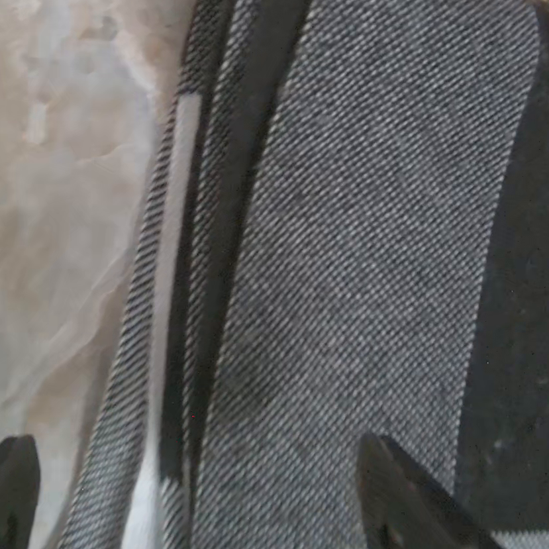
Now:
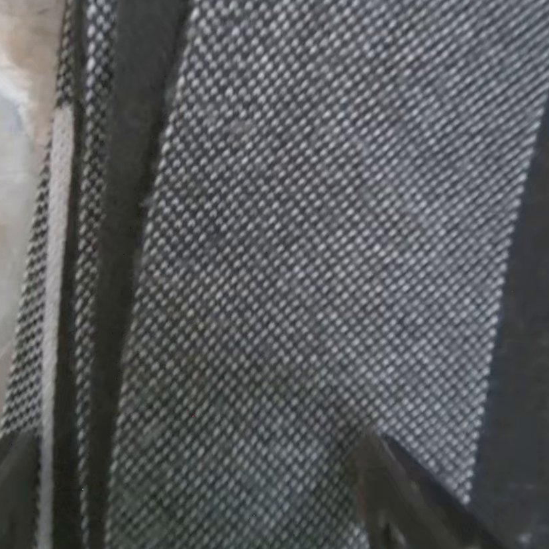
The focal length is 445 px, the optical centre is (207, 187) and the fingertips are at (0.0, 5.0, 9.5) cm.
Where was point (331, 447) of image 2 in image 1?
[369, 365]
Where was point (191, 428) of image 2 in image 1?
[276, 335]
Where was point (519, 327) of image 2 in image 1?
[496, 285]
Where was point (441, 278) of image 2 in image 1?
[446, 244]
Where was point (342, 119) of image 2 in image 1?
[389, 123]
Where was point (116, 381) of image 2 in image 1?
[226, 296]
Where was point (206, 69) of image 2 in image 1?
[306, 77]
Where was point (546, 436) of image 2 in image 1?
[512, 369]
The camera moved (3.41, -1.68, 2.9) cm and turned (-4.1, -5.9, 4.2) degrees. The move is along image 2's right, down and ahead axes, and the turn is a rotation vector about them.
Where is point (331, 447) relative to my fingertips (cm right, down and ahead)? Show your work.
Match in image 1: (369, 365)
Lens distortion: small
Corrected for the turn = (369, 365) rotated by (4.1, 5.9, -4.2) degrees = (430, 322)
Shift in y = 322 - 447 = -125 px
Pixels from centre = 322 - 187 = 135 px
Depth = (focal length × move down - pixels from centre × move ahead) / shift = (445 × (-1.68) - 135 × 2.9) / (-125) = (-747.6 - 391.5) / (-125) = -1139.1 / (-125) = 9.1 cm
Right of the camera ≈ 2.5 cm
Down from the camera ≈ 5.0 cm
Offset = (right, down, depth) - fingertips = (2.5, 5.0, 9.1) - (0.0, 5.0, 9.5) = (2.5, 0.0, -0.4) cm
Between the fingers? maybe
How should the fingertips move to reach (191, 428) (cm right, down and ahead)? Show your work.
Match in image 1: (276, 335)
Lens distortion: small
Corrected for the turn = (276, 335) rotated by (4.1, 5.9, -4.2) degrees = (332, 296)
Shift in x = 332 - 191 = 141 px
Pixels from centre = 332 - 207 = 125 px
Depth = (focal length × move right - pixels from centre × move ahead) / shift = (445 × 3.41 - 125 × 2.9) / 141 = (1517.45 - 362.5) / 141 = 1154.95 / 141 = 8.2 cm
Right of the camera ≈ -0.3 cm
Down from the camera ≈ 4.2 cm
Offset = (right, down, depth) - fingertips = (-0.3, 4.2, 8.2) - (0.0, 5.0, 9.5) = (-0.3, -0.8, -1.3) cm
Between the fingers? maybe
